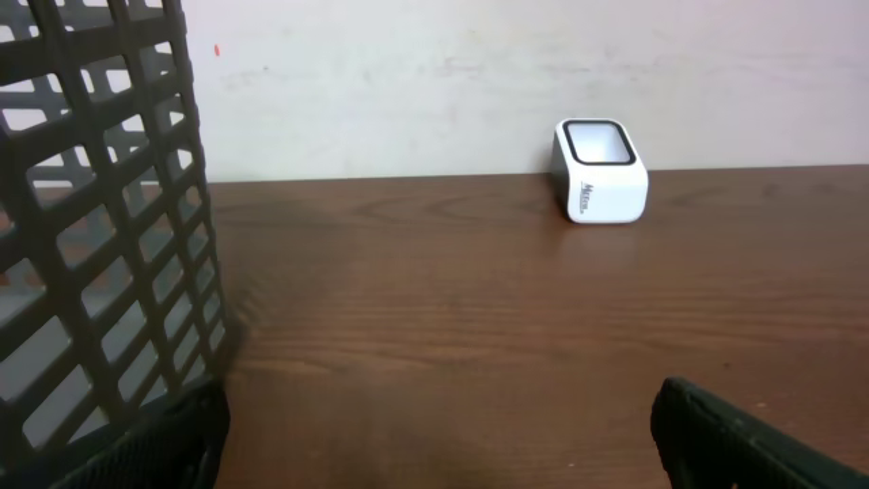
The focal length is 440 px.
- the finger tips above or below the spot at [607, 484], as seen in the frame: Above.
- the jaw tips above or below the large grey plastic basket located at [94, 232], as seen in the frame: Below.
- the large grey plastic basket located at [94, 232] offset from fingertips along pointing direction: 8.0 cm.
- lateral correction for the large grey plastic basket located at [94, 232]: Left by 13.0 cm.
